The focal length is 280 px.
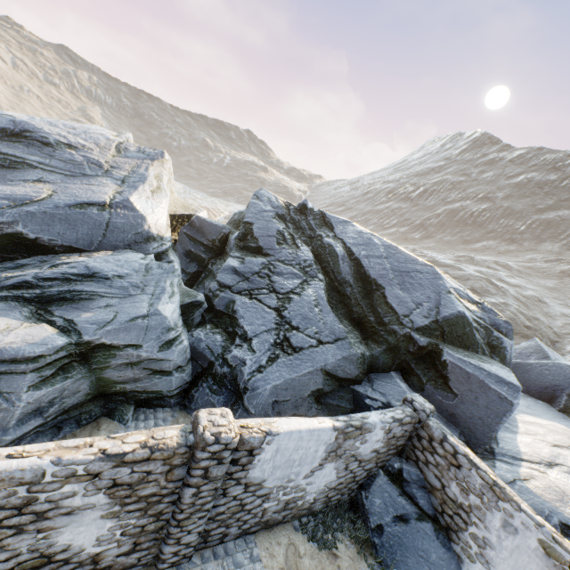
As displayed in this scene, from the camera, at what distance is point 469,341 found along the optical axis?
11.6 m

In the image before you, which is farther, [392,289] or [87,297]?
[392,289]

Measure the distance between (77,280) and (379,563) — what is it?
11.0m

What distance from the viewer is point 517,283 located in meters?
39.7

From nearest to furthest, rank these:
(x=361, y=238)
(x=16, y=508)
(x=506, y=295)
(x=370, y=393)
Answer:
(x=16, y=508) < (x=370, y=393) < (x=361, y=238) < (x=506, y=295)

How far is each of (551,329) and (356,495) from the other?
1262 inches

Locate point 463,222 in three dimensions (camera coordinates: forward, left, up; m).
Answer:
(67.75, -42.45, 14.93)

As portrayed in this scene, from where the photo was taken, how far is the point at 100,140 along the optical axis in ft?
48.8

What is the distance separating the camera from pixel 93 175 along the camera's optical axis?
41.6 feet

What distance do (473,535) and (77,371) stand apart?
400 inches

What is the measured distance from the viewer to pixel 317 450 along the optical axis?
20.5 ft

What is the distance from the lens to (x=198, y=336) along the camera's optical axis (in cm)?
961

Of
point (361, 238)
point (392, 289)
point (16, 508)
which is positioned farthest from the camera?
point (361, 238)

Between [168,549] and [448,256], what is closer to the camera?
[168,549]

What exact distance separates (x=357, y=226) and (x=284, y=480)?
11273 mm

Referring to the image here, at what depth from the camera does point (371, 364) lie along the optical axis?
404 inches

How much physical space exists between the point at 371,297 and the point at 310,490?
7247mm

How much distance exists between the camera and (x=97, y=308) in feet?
26.1

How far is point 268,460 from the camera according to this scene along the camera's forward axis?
5617 mm

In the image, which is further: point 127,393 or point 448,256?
point 448,256

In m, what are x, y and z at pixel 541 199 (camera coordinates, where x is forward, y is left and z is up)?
(65.50, -58.85, 19.75)

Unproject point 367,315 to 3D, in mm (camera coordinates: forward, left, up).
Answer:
(11242, -3250, -1212)

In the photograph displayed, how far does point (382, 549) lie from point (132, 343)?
8.12m
